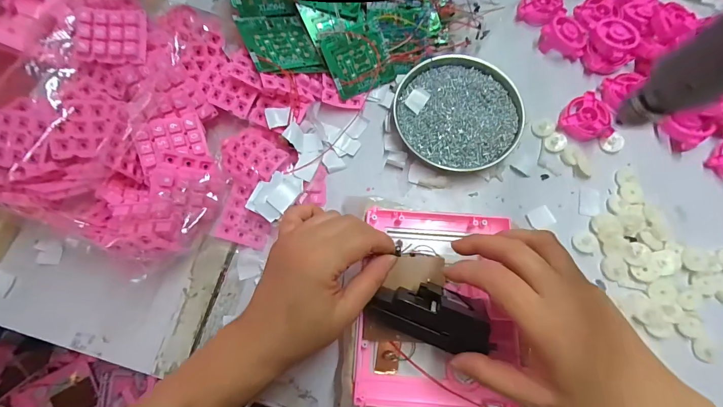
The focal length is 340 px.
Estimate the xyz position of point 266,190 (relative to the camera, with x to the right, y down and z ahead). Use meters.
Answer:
(-0.089, -0.012, 0.318)

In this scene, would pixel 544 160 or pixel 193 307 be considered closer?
pixel 193 307

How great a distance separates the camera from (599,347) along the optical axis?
189 millimetres

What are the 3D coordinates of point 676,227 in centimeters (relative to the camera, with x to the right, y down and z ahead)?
(32.2, 2.4, 34.6)

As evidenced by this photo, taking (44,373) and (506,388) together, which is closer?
(506,388)

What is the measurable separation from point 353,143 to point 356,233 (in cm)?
15.8

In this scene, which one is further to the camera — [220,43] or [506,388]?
[220,43]

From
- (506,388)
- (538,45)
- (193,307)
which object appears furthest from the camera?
(538,45)

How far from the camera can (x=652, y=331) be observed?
31.9 centimetres

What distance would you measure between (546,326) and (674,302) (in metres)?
0.230

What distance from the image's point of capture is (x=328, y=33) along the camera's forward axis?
35.7 centimetres

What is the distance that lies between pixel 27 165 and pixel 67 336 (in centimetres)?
16.3

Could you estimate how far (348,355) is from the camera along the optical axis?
0.289 meters

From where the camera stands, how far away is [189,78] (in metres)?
0.333

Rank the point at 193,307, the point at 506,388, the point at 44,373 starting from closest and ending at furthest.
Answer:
the point at 506,388
the point at 193,307
the point at 44,373

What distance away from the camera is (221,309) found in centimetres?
33.6

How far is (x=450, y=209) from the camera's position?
35.7 cm

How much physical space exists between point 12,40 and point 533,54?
0.575m

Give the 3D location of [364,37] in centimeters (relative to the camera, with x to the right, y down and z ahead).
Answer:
(0.3, -18.4, 37.0)

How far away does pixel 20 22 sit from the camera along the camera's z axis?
360 millimetres

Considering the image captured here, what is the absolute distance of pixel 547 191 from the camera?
1.185 feet

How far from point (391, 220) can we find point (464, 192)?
9.5 cm

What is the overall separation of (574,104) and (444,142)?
14.7 centimetres
